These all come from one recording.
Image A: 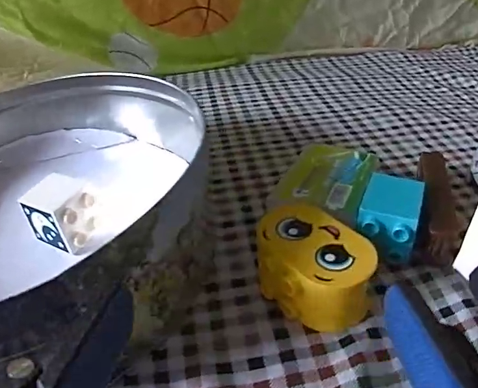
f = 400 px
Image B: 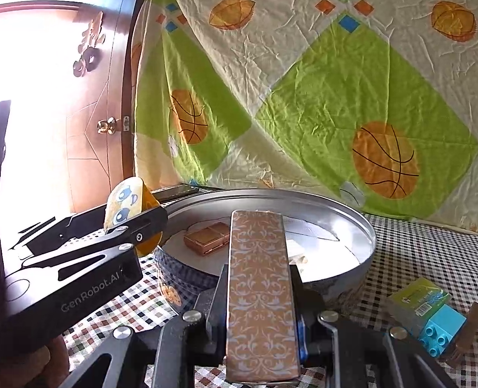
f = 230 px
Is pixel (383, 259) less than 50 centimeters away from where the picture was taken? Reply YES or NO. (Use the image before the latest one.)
YES
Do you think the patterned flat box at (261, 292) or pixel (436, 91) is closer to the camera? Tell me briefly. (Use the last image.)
Should be the patterned flat box at (261, 292).
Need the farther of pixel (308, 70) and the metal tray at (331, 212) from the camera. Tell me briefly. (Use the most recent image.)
Looks like pixel (308, 70).
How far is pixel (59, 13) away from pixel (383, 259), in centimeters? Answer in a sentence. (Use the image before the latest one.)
My estimate is 43.5 centimeters.
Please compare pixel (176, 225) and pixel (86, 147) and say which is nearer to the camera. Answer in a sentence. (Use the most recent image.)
It's pixel (176, 225).
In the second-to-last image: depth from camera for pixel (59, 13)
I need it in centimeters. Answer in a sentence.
The depth is 40.5 centimeters.
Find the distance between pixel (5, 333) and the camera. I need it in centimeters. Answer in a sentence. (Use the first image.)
Its depth is about 11.2 centimeters.
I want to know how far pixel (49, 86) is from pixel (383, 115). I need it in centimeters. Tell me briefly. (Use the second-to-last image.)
Looks like 30.8 centimeters.
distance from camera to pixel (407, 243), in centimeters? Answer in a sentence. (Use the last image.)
It's about 33.2 centimeters away.
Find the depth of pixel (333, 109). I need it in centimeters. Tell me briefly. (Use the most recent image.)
Close to 44.2 centimeters.
